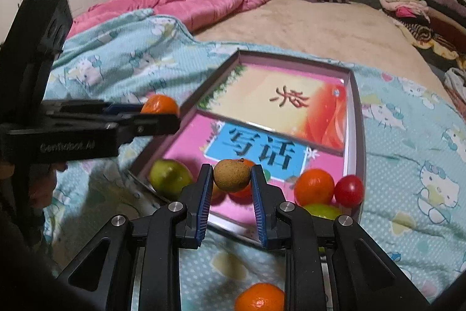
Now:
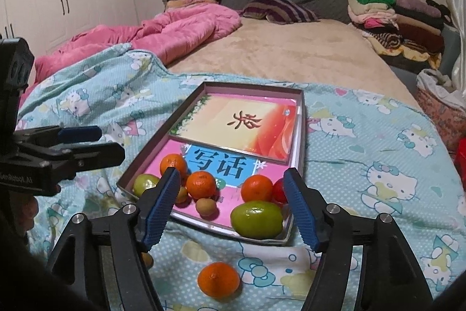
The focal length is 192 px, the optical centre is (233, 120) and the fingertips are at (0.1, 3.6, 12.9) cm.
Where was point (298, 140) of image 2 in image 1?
[353, 127]
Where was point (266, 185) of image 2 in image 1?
[328, 184]
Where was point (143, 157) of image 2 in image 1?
[164, 135]
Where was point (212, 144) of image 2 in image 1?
[251, 124]
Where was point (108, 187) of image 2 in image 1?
[117, 172]
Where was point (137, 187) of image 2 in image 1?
[155, 175]
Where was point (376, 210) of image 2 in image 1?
[429, 217]
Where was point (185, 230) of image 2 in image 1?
[218, 238]
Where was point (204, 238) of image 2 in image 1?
[247, 252]
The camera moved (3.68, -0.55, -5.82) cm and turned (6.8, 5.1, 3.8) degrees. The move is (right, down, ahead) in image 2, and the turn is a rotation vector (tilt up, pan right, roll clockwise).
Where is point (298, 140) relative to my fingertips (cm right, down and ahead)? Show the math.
Match in image 1: (353, 127)
Lens distortion: too large to triangulate
Depth by eye ≈ 28.3 cm
Right of the camera ≈ 10.0 cm
Down from the camera ≈ 3.0 cm
Offset = (right, down, depth) - fingertips = (10.0, 3.0, 28.3) - (0.1, 3.6, 12.9) = (9.9, -0.6, 15.4) cm
Between the fingers? no
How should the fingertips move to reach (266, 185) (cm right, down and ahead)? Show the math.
Match in image 1: (328, 184)
Lens distortion: too large to triangulate
Depth by eye ≈ 20.3 cm
Right of the camera ≈ 3.7 cm
Down from the camera ≈ 7.2 cm
Offset = (right, down, depth) - fingertips = (3.7, 7.2, 20.3) - (0.1, 3.6, 12.9) = (3.6, 3.6, 7.4) cm
Between the fingers? no
